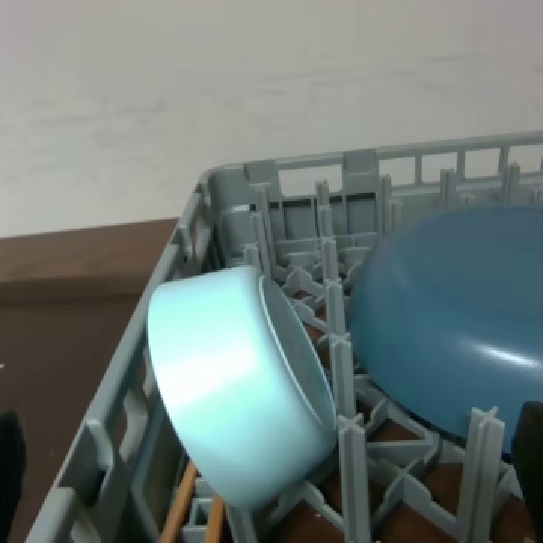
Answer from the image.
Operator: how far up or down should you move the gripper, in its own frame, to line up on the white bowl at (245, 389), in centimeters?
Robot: down 5.0 centimeters
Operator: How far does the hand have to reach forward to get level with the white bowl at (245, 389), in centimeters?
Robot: around 8.1 centimeters
